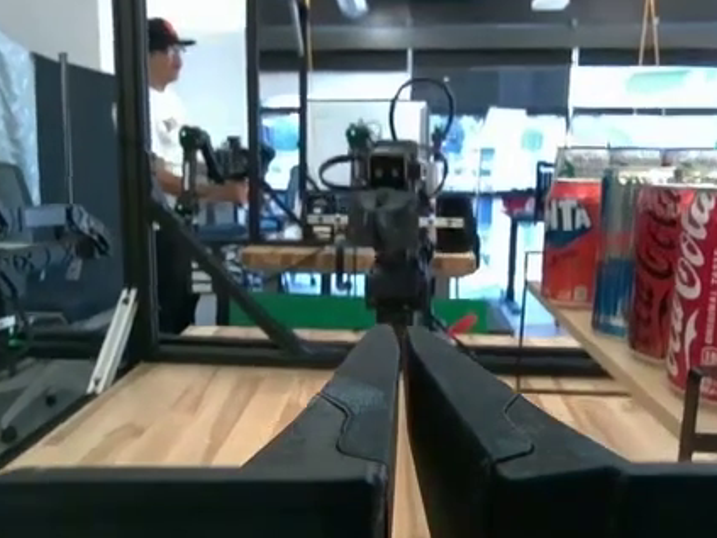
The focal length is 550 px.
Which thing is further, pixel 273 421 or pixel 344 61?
pixel 344 61

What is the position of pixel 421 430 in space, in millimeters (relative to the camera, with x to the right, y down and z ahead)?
(10, 26, 88)

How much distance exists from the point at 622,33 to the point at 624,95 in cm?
41.7

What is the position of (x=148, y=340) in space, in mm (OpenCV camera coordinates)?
(-295, 99, 771)

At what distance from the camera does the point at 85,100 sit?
10.652 ft

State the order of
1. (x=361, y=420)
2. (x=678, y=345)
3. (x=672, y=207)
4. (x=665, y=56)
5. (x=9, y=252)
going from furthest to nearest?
1. (x=665, y=56)
2. (x=9, y=252)
3. (x=672, y=207)
4. (x=678, y=345)
5. (x=361, y=420)

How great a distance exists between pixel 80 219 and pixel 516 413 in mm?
1162

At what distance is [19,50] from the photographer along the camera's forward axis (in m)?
2.864

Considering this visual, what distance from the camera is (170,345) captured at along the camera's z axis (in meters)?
0.778

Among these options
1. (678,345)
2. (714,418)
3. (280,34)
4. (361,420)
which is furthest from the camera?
(280,34)

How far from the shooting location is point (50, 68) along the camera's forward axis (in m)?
3.053

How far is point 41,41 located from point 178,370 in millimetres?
3155

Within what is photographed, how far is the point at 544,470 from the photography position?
0.056 metres

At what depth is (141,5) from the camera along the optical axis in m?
0.706

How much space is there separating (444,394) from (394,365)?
0.012 m

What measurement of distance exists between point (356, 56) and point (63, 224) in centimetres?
319.3

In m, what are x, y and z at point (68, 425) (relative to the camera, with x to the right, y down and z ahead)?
(-0.301, 0.162, 0.570)

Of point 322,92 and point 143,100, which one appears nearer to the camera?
point 143,100

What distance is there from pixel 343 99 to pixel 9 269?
3248 millimetres

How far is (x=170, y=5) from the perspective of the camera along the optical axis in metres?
3.295

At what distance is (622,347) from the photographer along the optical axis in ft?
1.373

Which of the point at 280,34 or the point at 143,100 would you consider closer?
the point at 143,100

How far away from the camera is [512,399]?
74 mm
